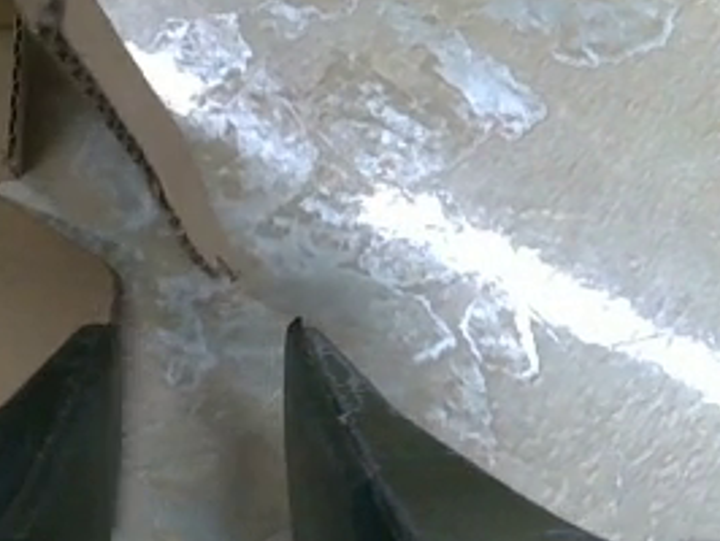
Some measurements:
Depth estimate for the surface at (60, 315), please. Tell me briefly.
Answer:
Somewhere near 18.6 cm.
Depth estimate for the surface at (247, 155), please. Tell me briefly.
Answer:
Somewhere near 18.7 cm.
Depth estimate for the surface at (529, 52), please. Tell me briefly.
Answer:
Somewhere near 18.8 cm.
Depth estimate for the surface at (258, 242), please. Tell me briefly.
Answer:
Somewhere near 18.7 cm.
